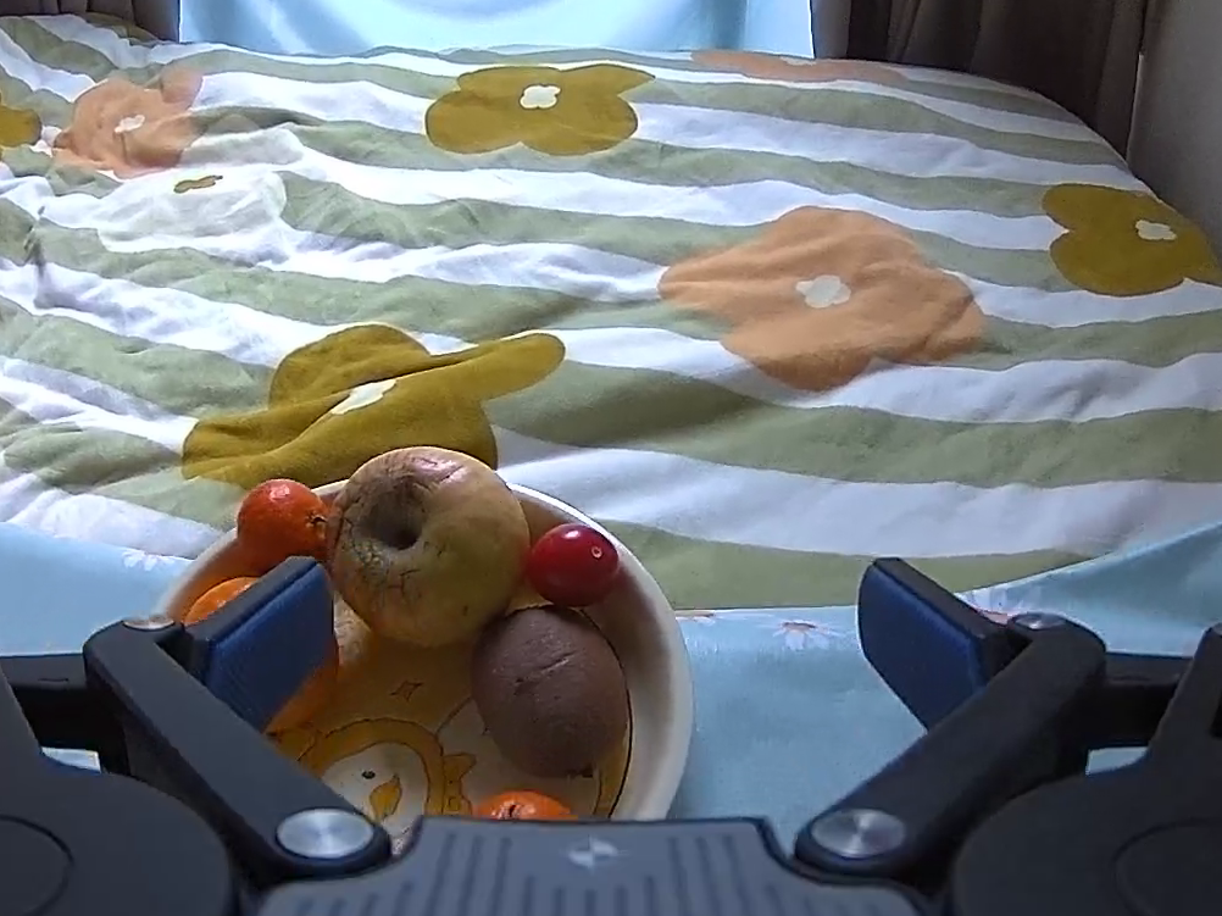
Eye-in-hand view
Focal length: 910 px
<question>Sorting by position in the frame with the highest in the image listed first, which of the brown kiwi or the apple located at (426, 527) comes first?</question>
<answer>the apple</answer>
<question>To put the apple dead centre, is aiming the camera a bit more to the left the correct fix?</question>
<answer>yes</answer>
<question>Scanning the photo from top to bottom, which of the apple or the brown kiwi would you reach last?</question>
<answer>the brown kiwi</answer>
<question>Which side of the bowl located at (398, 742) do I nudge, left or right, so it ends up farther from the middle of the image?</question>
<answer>right</answer>
